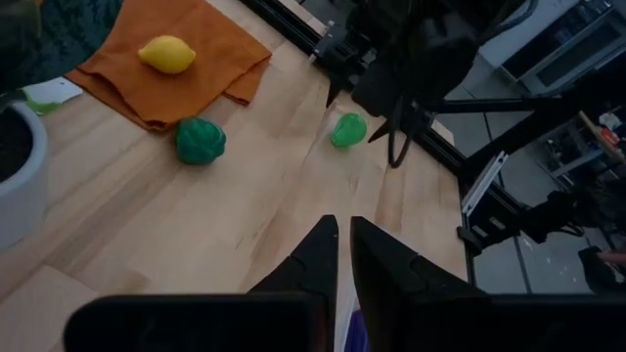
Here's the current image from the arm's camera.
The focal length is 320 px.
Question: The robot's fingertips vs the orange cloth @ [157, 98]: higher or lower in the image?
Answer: The robot's fingertips are lower in the image.

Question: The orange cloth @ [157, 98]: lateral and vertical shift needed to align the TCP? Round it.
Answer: 19 centimetres to the left and 2 centimetres up.

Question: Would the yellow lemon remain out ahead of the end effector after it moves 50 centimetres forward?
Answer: No

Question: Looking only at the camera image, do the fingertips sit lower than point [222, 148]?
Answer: Yes.

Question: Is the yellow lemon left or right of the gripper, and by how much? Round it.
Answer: It comes to 18 centimetres to the left.

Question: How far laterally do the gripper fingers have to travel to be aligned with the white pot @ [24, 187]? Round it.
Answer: For the white pot: 18 centimetres to the left.

